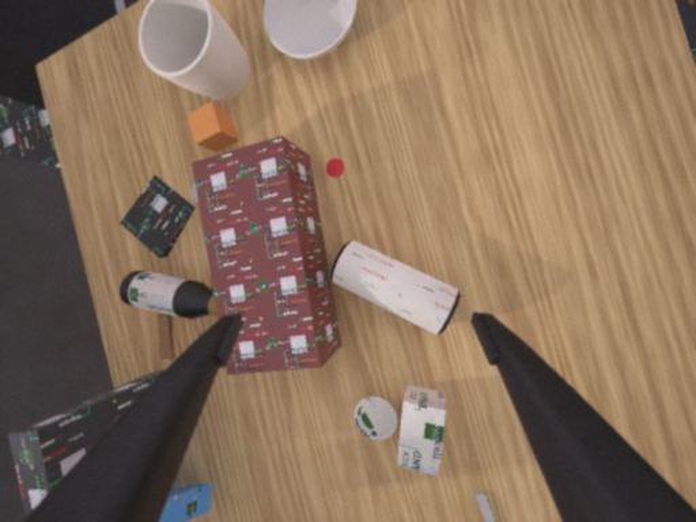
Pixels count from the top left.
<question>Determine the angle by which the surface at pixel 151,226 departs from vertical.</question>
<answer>81°</answer>
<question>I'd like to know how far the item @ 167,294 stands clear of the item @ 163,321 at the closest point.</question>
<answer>0.6 inches</answer>
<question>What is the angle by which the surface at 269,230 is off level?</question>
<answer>0°</answer>
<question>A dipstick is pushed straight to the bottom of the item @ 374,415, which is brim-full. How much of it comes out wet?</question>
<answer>0.2 inches</answer>
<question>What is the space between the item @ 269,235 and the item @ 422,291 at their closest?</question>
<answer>0.5 inches</answer>
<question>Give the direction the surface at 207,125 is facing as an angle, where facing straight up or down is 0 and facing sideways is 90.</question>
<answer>0°</answer>
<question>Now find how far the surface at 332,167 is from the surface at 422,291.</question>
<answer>7.3 inches</answer>
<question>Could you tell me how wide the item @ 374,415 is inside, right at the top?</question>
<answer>1.7 inches</answer>
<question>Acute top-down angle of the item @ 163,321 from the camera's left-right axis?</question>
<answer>85°</answer>
